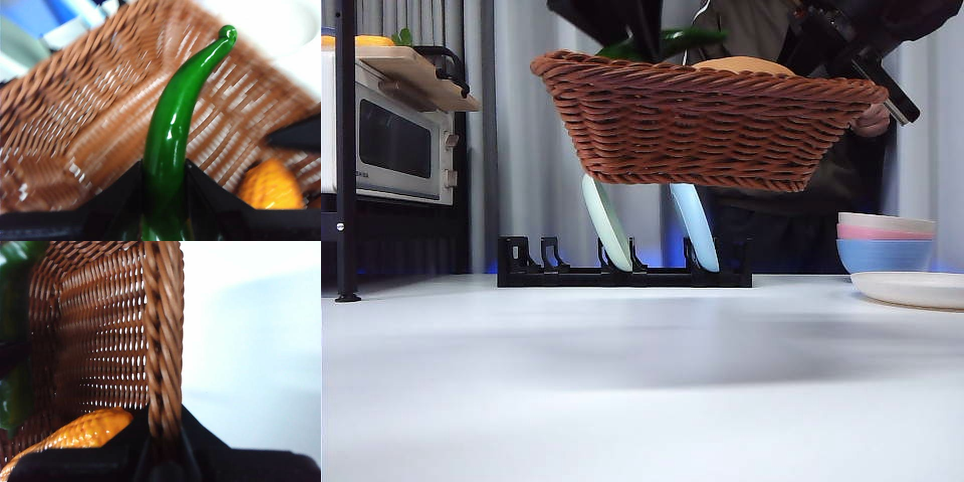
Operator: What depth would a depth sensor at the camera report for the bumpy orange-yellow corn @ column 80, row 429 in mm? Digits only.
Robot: 144
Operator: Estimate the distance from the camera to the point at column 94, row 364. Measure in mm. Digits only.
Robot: 200
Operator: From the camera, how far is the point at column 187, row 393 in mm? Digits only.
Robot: 339
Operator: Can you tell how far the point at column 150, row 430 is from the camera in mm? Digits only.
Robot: 91
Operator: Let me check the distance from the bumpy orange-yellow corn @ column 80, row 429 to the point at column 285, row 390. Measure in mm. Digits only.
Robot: 229
